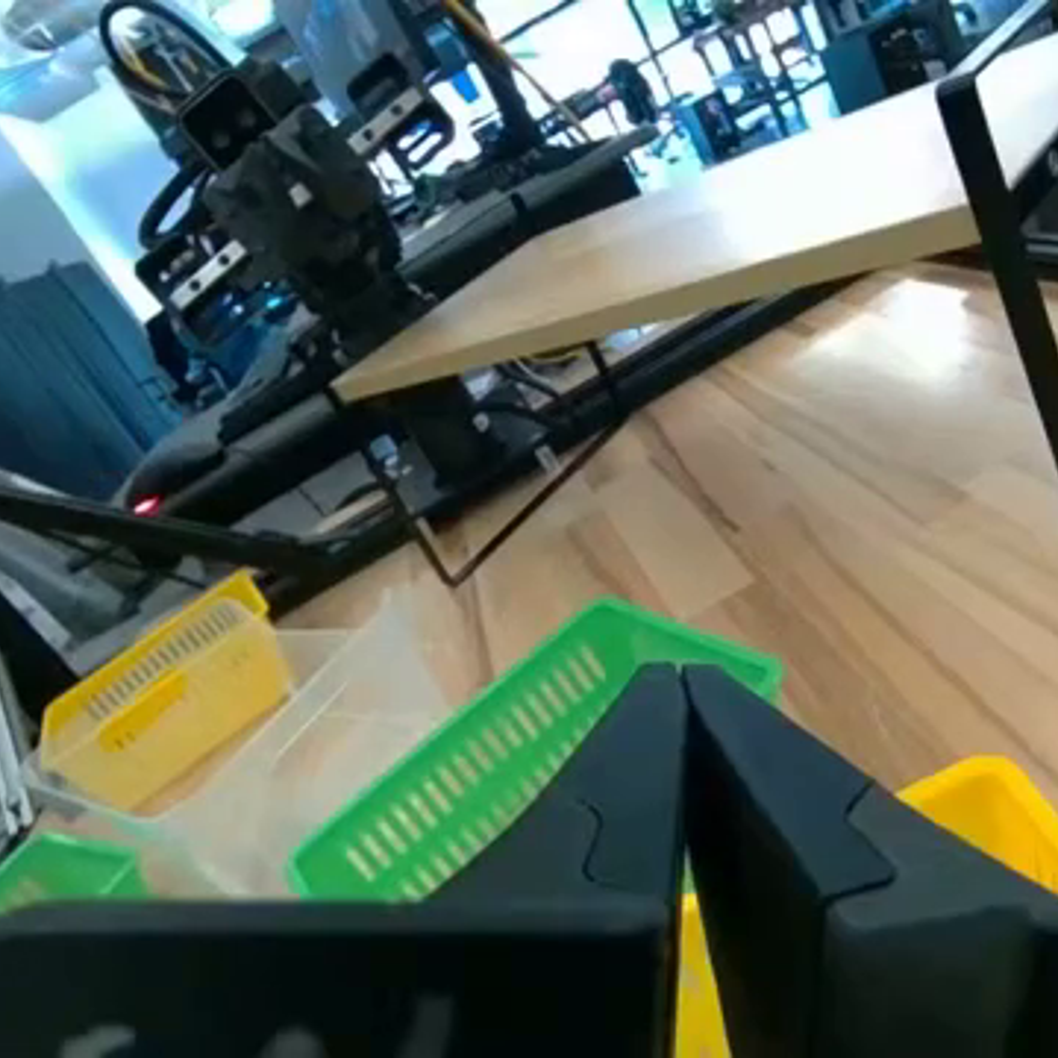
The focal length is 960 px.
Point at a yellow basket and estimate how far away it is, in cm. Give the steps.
Location: (198, 680)
Edges: (66, 780), (268, 628)
Size in pixels = sqrt((268 - 66)**2 + (780 - 628)**2) = 253 px
True size ~ 14.0 cm
Depth = focal length * true size / size in pixels = 960 * 14.0 / 253 = 53.1 cm
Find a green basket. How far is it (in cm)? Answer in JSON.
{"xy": [66, 868], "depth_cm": 43.9}
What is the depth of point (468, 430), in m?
0.715
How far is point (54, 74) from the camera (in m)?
3.971
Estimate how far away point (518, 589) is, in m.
0.564
